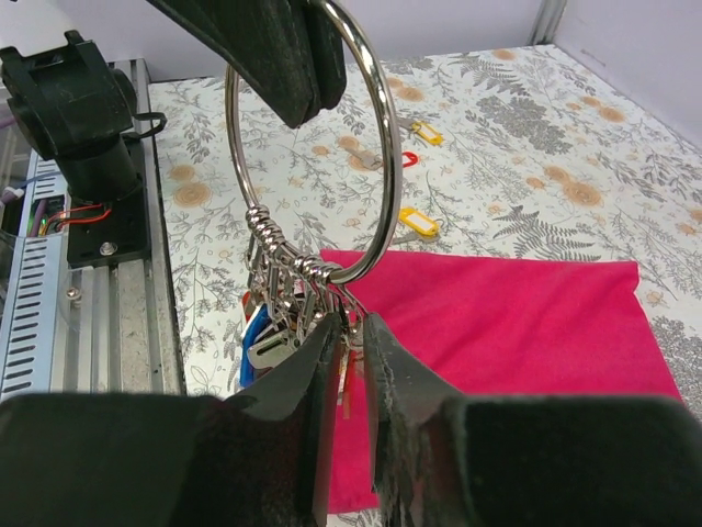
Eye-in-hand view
the surface at (291,211) camera distance: 17.9 inches
real distance the surface at (291,211) to the surface at (558,43): 27.0 inches
Distance (the surface at (475,323), the surface at (452,467)): 13.3 inches
real distance the surface at (74,370) to the surface at (329,302): 11.1 inches
the surface at (558,43) camera depth: 31.9 inches
the surface at (452,467) observed depth: 1.5 inches
the surface at (329,302) distance from lens: 5.8 inches
estimated depth of the surface at (475,323): 14.2 inches
